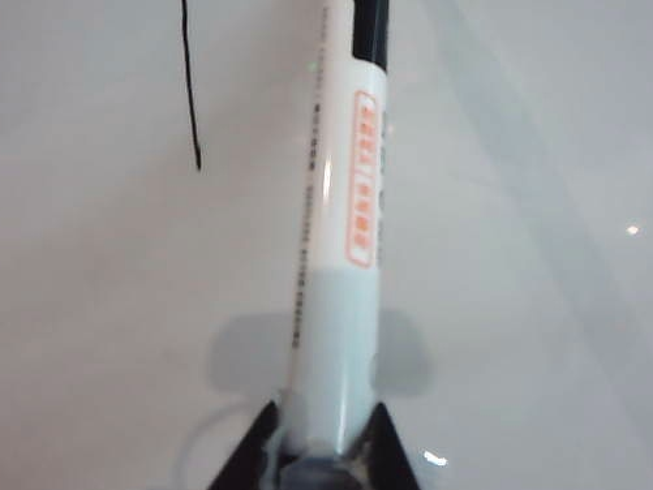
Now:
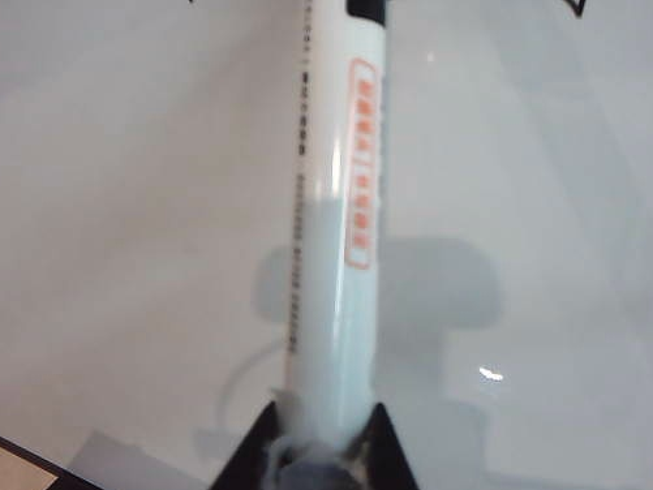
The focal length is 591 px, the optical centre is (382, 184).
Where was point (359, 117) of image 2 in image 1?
moved
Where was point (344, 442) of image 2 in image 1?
moved
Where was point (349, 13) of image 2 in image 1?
moved
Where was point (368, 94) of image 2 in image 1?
moved
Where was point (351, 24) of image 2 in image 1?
moved
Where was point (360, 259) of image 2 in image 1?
moved
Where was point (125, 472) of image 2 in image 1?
out of view
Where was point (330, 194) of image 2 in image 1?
moved
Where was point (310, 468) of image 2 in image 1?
on the gripper
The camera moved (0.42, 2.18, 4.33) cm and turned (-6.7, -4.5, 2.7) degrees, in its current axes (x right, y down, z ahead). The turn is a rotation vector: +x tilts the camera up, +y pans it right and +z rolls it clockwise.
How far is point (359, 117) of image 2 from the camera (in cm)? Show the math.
In image 1: it moved, so can't triangulate
Estimated depth ≈ 9.4 cm
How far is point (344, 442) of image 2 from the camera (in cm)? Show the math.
In image 1: it moved, so can't triangulate
Estimated depth ≈ 8.6 cm
